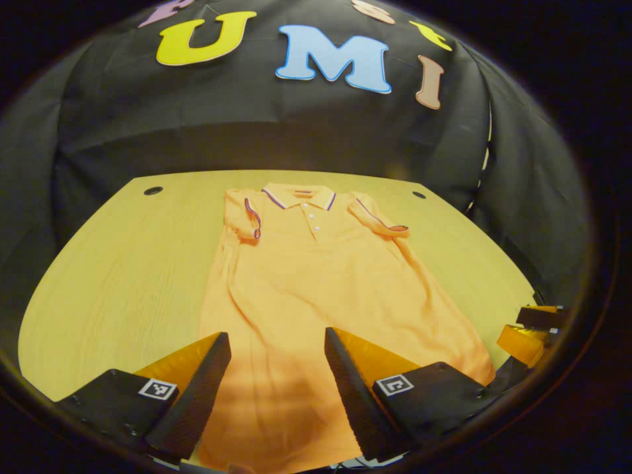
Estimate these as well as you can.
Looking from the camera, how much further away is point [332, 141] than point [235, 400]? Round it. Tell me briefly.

51 centimeters behind.

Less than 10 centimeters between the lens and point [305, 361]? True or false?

false

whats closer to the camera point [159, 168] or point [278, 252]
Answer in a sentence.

I'd say point [278, 252].

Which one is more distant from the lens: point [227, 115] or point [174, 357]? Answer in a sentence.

Point [227, 115] is deeper.

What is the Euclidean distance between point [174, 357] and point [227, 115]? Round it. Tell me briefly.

Roughly 68 centimeters.

